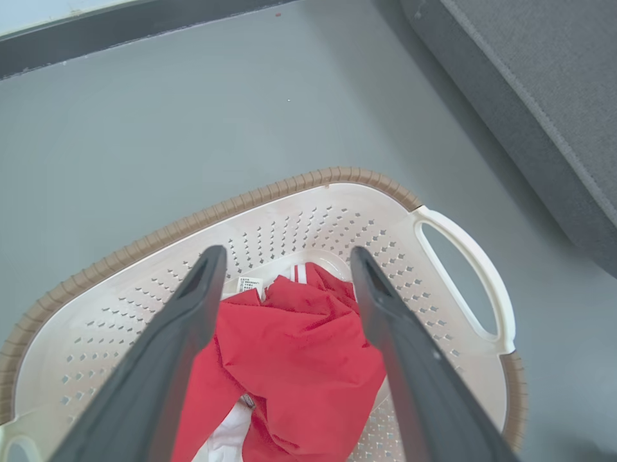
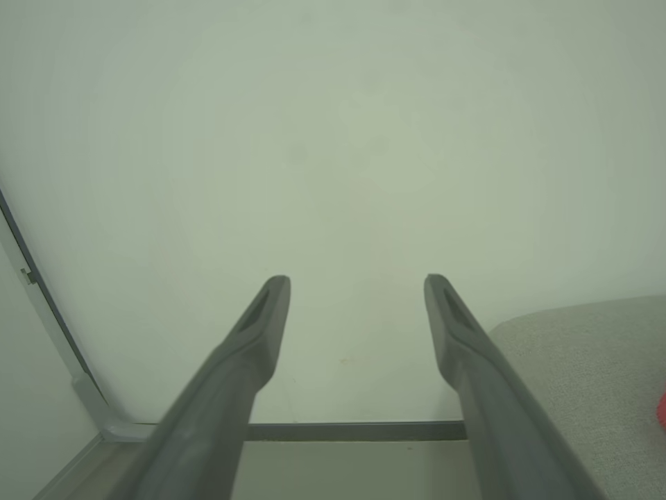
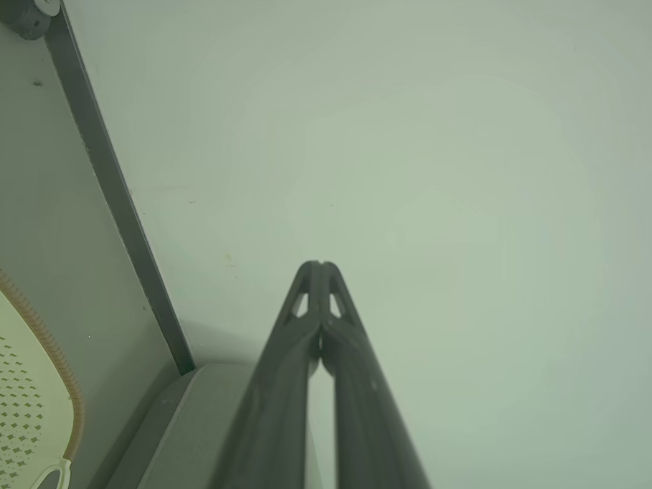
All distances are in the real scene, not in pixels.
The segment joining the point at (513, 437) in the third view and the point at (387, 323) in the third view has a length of 19 inches.
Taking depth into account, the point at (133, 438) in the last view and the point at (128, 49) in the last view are 28 inches apart.
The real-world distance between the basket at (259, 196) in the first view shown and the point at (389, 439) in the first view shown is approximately 9 inches.
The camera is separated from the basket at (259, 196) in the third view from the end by 9 inches.
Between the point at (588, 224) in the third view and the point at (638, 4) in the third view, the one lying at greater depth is the point at (588, 224) in the third view.
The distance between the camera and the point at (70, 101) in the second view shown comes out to 26 inches.
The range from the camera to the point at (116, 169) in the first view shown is 14 inches.
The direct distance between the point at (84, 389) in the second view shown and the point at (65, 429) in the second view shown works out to 4 inches.
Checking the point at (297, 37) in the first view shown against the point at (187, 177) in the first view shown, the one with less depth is the point at (187, 177) in the first view shown.
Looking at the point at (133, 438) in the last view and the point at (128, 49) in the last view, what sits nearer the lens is the point at (128, 49) in the last view.
